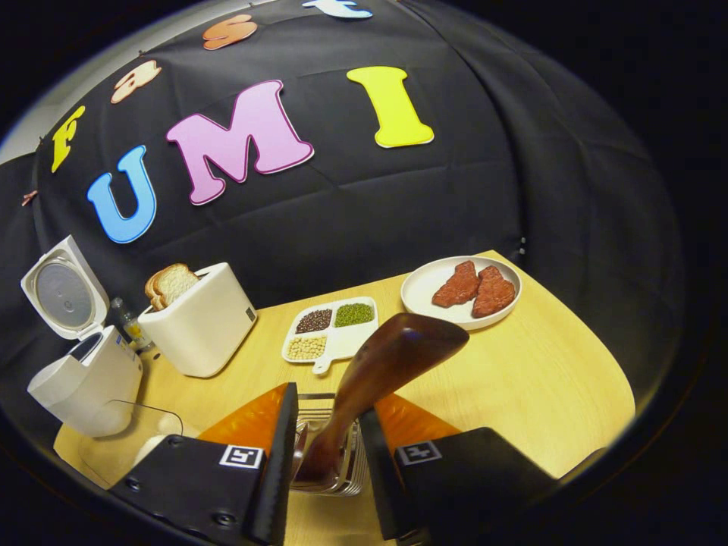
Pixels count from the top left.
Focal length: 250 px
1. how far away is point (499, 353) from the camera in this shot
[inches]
9.8 inches
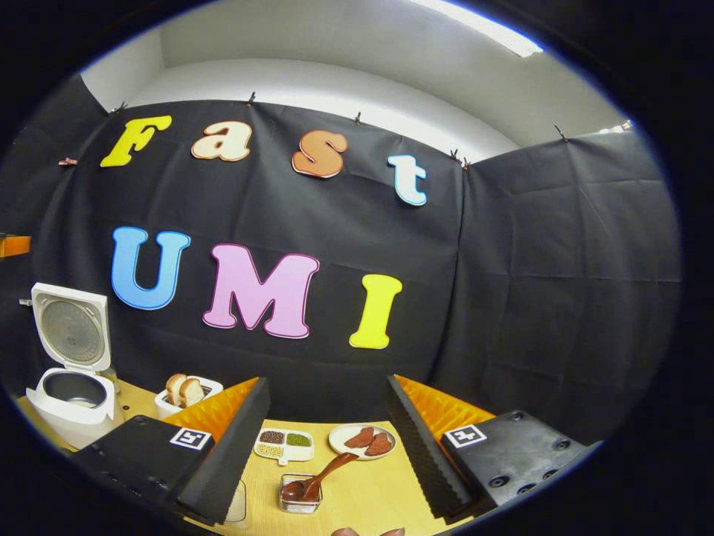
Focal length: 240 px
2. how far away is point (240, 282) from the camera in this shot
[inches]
27.4 inches
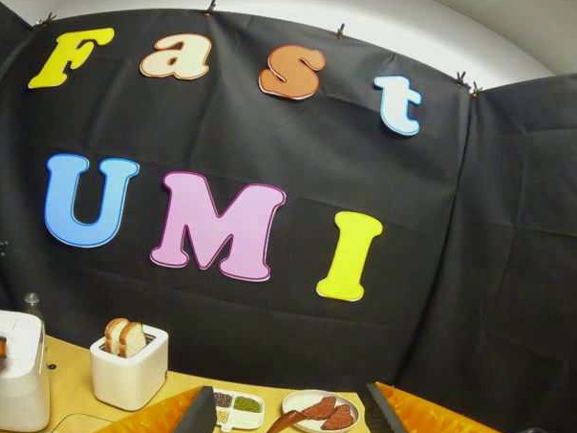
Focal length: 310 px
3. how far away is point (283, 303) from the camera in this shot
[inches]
34.3 inches
